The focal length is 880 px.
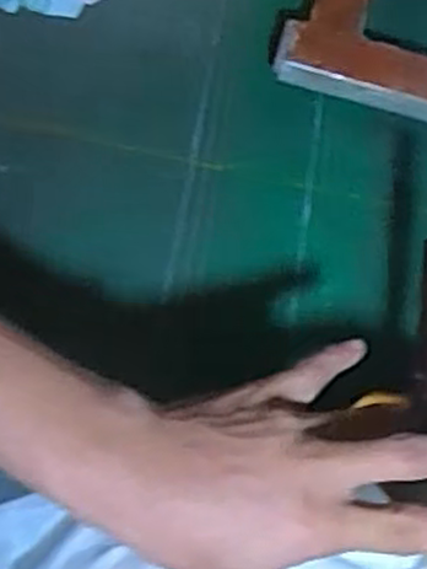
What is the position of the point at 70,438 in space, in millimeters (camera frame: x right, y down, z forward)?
(-61, 64, 392)

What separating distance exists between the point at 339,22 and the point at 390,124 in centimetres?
8.4

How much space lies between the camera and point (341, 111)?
63.0 cm

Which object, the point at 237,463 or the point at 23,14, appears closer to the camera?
the point at 237,463

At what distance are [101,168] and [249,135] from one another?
11.1 centimetres

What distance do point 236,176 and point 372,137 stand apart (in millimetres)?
105

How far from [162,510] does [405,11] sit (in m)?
0.496

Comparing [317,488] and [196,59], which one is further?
[196,59]

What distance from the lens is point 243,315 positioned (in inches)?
23.68

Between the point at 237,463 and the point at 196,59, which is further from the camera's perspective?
the point at 196,59

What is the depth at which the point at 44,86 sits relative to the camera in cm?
63.7

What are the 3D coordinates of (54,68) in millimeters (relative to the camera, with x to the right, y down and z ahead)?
(-119, -161, 640)

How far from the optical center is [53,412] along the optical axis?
394 millimetres

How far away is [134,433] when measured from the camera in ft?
1.296

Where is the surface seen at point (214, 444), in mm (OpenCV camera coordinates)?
(0, 67, 394)

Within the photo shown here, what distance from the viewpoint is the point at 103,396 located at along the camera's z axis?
0.401 metres

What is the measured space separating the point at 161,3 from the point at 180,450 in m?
0.398

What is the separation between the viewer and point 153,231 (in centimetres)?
61.0

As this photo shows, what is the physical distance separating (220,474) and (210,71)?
35.3 centimetres

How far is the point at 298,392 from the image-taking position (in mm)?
435

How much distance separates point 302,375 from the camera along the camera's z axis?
436 millimetres
